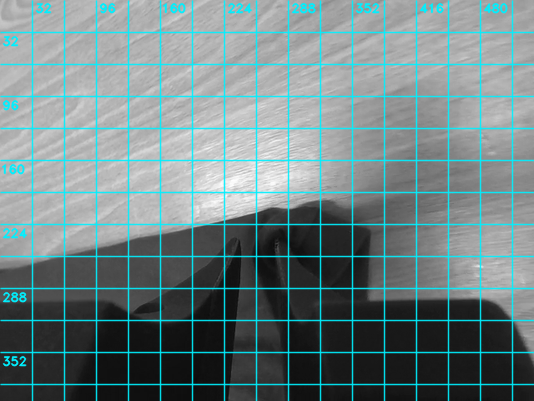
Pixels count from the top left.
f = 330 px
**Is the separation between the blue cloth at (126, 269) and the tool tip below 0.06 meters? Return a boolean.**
false

